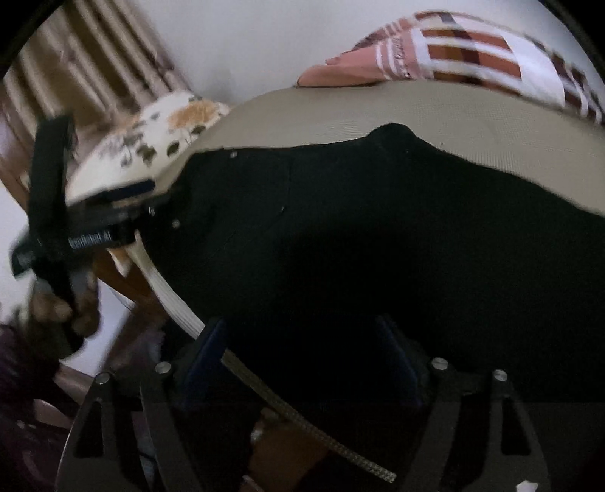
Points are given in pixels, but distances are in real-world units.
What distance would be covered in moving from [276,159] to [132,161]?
1.925 feet

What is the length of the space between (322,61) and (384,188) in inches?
25.99

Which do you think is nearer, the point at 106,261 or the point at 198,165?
the point at 198,165

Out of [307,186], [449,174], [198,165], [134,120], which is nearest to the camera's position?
[449,174]

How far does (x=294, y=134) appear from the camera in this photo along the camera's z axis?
1.024 ft

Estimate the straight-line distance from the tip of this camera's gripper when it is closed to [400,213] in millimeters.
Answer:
92

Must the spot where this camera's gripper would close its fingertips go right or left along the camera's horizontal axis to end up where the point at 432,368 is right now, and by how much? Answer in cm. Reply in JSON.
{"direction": "right", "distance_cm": 4.7}

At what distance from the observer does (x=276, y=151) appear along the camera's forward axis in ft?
0.81

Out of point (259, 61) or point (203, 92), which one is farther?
point (203, 92)

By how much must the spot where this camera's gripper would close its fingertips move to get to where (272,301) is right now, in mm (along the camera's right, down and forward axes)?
(-20, -8, 20)

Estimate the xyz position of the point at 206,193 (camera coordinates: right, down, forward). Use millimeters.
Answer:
(-112, -76, 254)

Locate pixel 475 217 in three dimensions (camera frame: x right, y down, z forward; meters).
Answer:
(0.108, -0.025, 0.115)

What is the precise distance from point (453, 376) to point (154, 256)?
26.9 cm

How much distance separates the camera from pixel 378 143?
186 mm

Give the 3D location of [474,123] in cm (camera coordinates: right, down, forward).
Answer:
(20.3, -15.7, 18.3)

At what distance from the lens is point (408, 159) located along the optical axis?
16.1cm

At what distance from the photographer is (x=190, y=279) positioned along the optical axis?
0.19m

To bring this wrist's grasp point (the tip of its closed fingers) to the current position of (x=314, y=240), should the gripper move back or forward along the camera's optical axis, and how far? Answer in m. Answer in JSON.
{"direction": "forward", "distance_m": 0.035}

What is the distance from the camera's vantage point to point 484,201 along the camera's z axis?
117 millimetres

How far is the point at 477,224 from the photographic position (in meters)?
0.11

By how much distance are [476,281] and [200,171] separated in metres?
0.33

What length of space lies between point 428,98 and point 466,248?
0.28m

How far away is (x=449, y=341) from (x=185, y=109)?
2.918ft

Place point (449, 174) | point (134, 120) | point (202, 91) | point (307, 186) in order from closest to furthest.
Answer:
point (449, 174), point (307, 186), point (134, 120), point (202, 91)

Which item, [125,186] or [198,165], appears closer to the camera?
[125,186]

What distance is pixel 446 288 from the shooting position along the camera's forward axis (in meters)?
0.10

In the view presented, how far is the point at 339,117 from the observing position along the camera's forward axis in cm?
29.5
